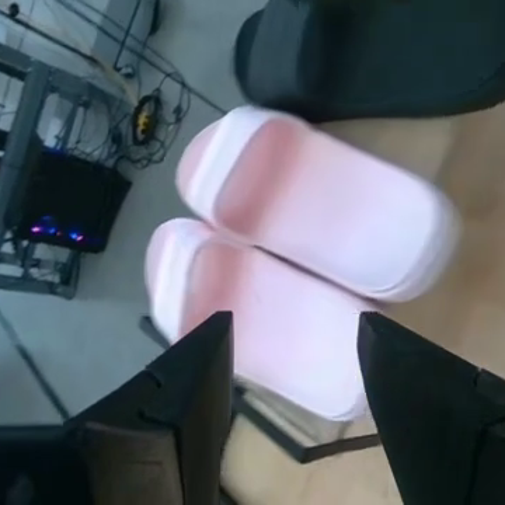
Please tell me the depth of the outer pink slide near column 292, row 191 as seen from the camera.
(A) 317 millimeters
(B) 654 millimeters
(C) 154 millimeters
A
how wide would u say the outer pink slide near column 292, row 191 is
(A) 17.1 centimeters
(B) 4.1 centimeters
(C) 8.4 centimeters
C
